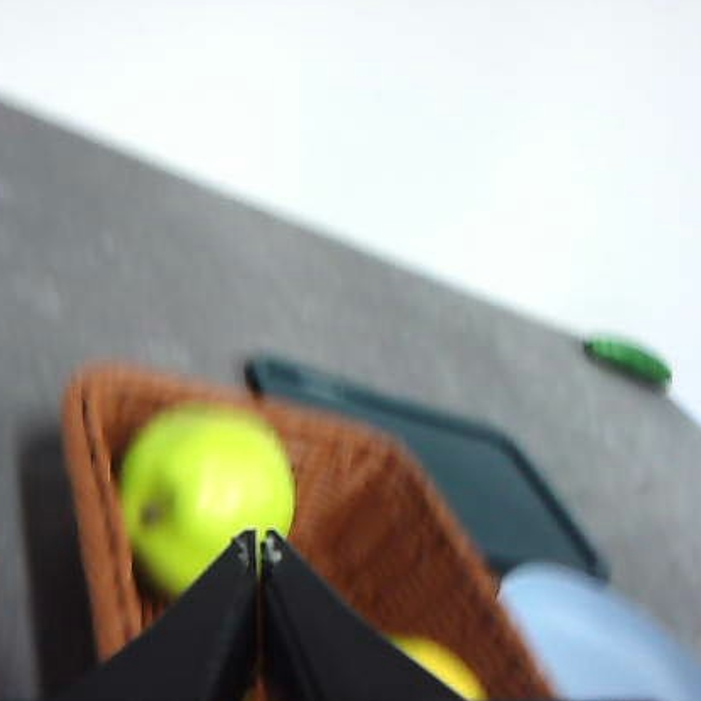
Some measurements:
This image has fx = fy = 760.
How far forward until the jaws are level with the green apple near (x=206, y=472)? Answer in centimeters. 13.5 cm.
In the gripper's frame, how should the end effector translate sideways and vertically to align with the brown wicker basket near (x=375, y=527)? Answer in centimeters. Right by 5.9 cm / down by 12.5 cm.
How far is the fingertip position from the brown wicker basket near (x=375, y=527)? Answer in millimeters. 267 mm.
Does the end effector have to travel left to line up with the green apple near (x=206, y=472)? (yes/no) Yes.
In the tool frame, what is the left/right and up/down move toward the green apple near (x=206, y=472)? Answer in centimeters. Left by 1.9 cm / down by 4.9 cm.
